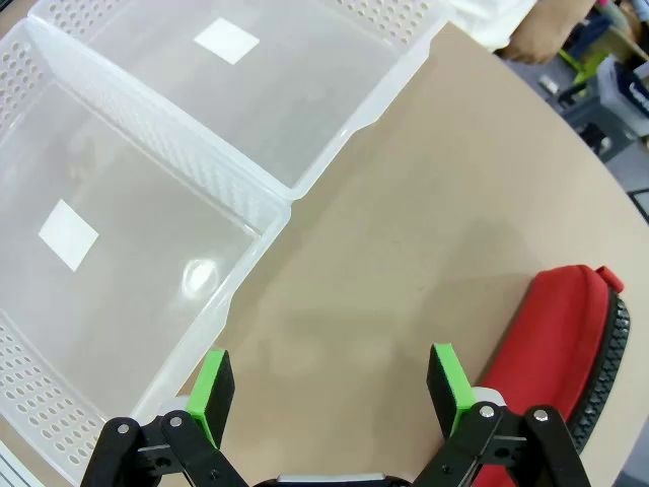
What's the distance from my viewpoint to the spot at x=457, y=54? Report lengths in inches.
12.4 inches
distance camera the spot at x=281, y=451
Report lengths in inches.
9.4 inches
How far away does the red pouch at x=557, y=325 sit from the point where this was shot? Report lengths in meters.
0.222 meters
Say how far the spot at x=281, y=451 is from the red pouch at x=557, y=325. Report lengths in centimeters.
21.9 centimeters
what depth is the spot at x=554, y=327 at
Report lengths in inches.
8.8 inches
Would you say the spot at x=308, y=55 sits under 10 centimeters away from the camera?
No
